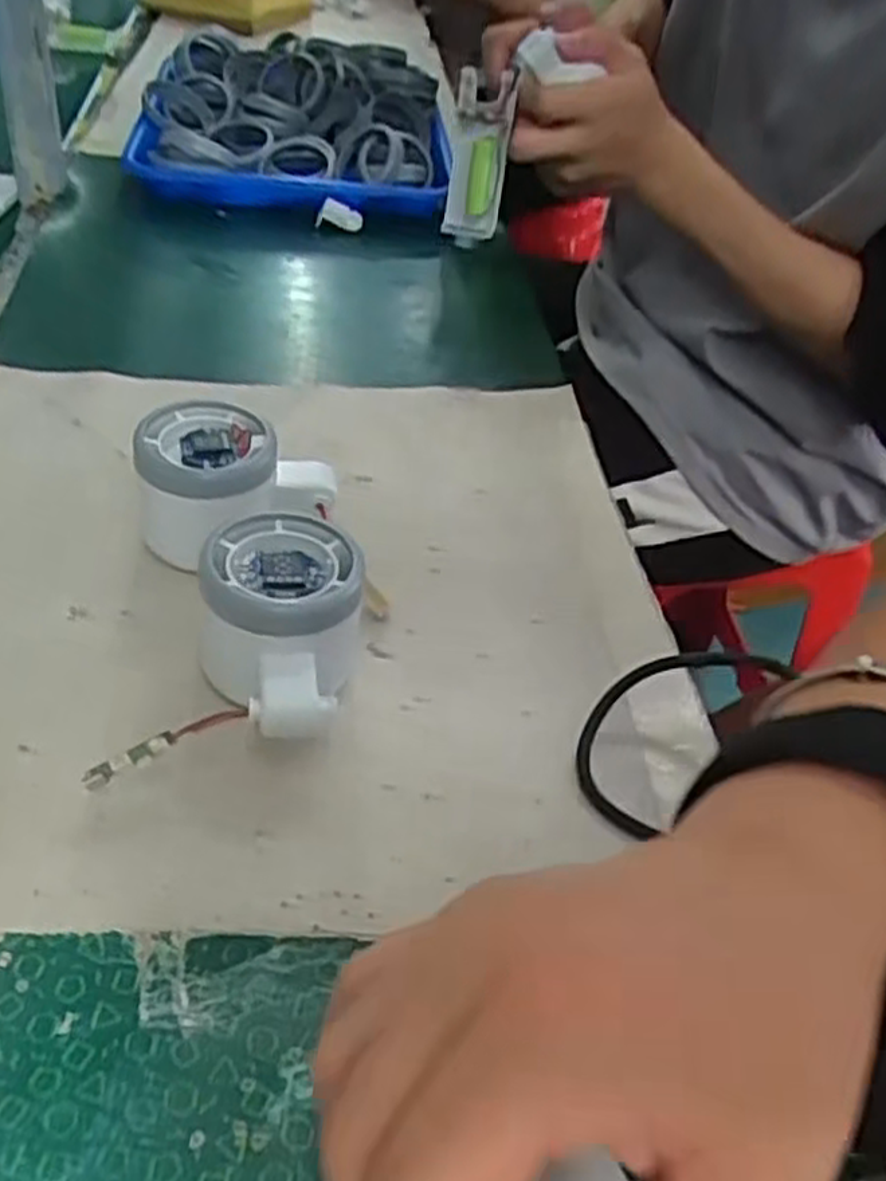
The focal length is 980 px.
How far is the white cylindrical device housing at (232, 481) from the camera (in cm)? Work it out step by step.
Endpoints: (138, 486), (337, 486)
Physical span ≈ 8.4 cm
Apparent span = 337 - 138 = 199 px
Distance from the camera = focal length · physical span / apparent span = 980 · 8.4 / 199 = 41.4 cm
